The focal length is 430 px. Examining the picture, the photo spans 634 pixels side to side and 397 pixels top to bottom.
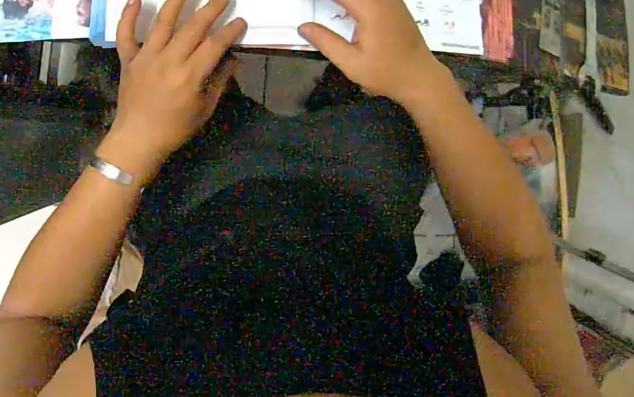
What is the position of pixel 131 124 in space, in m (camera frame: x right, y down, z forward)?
(-0.166, -0.065, 0.353)

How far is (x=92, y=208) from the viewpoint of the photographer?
335 mm

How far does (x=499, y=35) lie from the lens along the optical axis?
446 millimetres

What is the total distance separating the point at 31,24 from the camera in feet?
1.126

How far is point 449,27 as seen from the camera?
0.430 metres

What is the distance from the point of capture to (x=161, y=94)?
34.9cm

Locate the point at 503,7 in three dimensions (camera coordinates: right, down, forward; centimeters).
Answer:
(23.7, -21.3, 44.2)

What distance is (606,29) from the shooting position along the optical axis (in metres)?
0.476

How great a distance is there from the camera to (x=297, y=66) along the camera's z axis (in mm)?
396

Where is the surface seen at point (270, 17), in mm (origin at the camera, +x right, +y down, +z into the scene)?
(-42, -176, 389)

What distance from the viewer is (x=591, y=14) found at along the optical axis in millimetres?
466

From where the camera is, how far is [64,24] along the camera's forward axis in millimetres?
350
